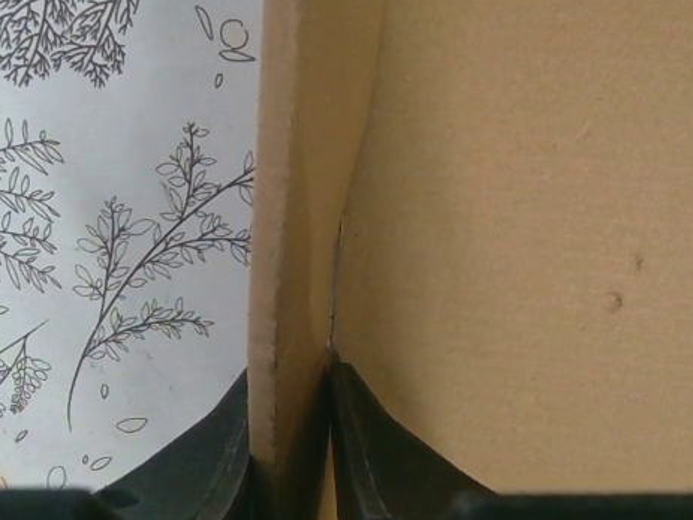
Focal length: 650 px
Say how far the tool tip is from the cardboard at (x=641, y=303). -> Around 0.074 m
